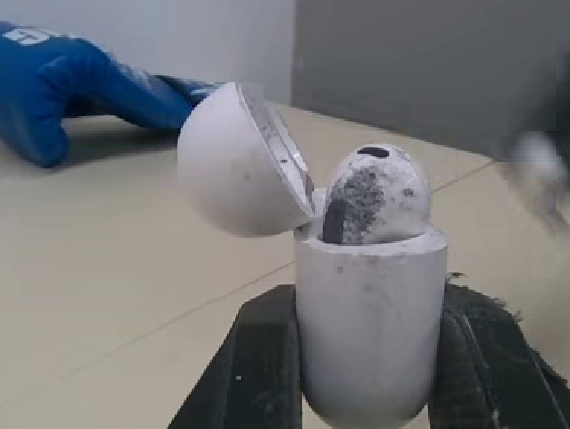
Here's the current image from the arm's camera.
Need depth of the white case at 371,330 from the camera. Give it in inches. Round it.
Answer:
3
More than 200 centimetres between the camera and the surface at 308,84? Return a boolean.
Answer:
false
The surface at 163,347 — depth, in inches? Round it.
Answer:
12
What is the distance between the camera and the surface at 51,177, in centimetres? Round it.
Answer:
52
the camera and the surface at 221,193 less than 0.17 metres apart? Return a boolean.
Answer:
true
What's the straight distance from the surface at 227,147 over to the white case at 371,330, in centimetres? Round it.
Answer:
3
